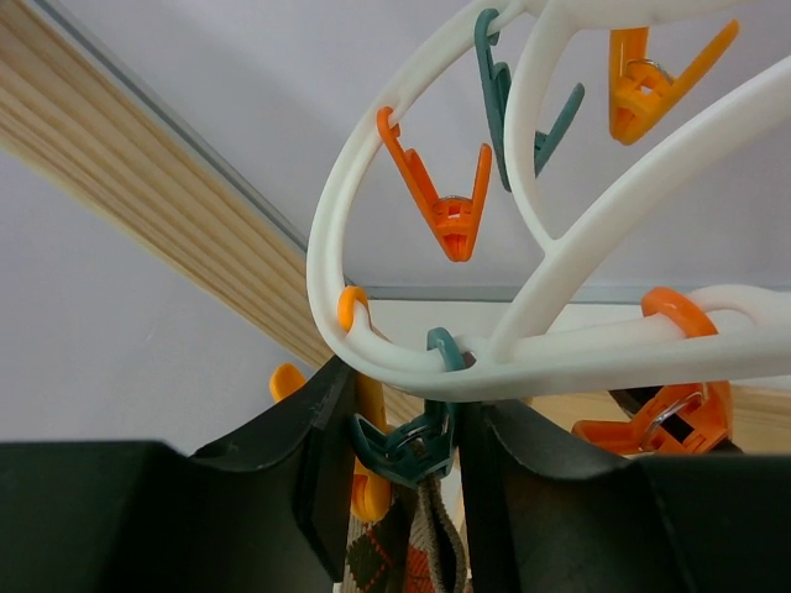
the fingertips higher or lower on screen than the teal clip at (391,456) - higher
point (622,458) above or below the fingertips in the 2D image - below
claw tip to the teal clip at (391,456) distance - 3.2 centimeters
